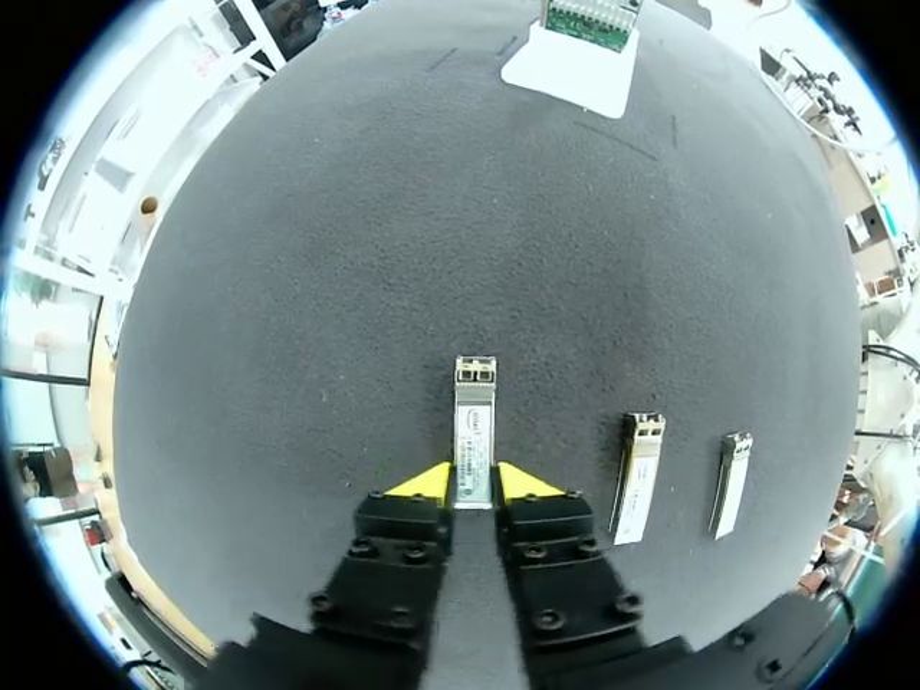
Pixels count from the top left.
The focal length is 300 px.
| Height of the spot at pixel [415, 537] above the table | 4 cm |
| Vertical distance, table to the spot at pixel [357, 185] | 0 cm |
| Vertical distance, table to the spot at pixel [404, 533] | 4 cm |
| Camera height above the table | 11 cm |
